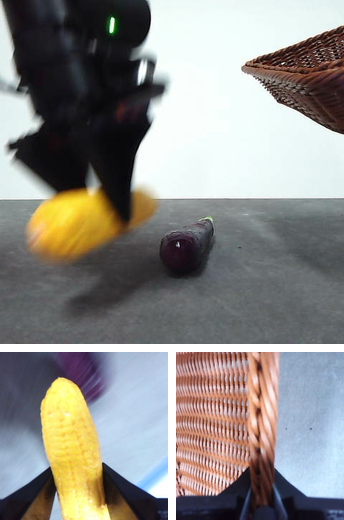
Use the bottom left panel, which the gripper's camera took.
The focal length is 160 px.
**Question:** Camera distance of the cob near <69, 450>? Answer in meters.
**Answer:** Close to 0.093 m.

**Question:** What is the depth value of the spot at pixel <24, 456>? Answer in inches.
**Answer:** 6.8 in.

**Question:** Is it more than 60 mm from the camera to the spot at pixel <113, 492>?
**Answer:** yes

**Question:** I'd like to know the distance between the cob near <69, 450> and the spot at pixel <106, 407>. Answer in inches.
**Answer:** They're about 4.1 in apart.

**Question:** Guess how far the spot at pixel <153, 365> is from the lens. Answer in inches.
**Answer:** The camera is 7.1 in from the spot at pixel <153, 365>.

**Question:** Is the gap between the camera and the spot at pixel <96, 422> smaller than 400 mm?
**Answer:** yes

